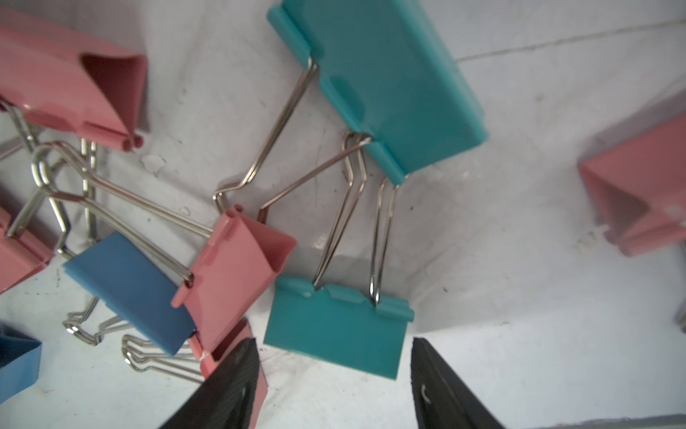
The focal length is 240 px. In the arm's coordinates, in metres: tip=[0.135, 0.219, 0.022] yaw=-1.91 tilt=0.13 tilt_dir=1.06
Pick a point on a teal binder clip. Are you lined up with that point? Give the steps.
Teal binder clip: pixel (332, 324)
Where the gripper would land: (338, 333)
Offset right in the picture ≈ -0.001 m
Offset up in the picture ≈ 0.017 m
Picture right, in the arm's axes = (cos(yaw), sin(yaw)) = (cos(-1.91), sin(-1.91)) = (-0.333, -0.943)
Picture up, in the arm's axes = (-sin(yaw), cos(yaw)) = (0.943, -0.333)
Move = offset right × picture right + offset up × picture up = -0.001 × (-0.333, -0.943) + 0.017 × (0.943, -0.333) = (0.016, -0.005) m
Target = tip + move = (0.135, 0.219) + (0.016, -0.005) = (0.151, 0.214) m
Length of the move = √(0.016² + (-0.005)²) = 0.017 m
Lined up (within 0.02 m)? 0.017 < 0.02, so yes
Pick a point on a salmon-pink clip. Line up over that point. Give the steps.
Salmon-pink clip: pixel (72, 79)
Where the gripper would land: (338, 333)
Offset right in the picture ≈ -0.065 m
Offset up in the picture ≈ 0.090 m
Picture right, in the arm's axes = (cos(yaw), sin(yaw)) = (cos(-1.91), sin(-1.91)) = (-0.333, -0.943)
Picture up, in the arm's axes = (-sin(yaw), cos(yaw)) = (0.943, -0.333)
Move = offset right × picture right + offset up × picture up = -0.065 × (-0.333, -0.943) + 0.090 × (0.943, -0.333) = (0.107, 0.031) m
Target = tip + move = (0.135, 0.219) + (0.107, 0.031) = (0.242, 0.250) m
Length of the move = √(0.107² + 0.031²) = 0.111 m
Already lined up (within 0.02 m)? 0.111 ≥ 0.02, so no
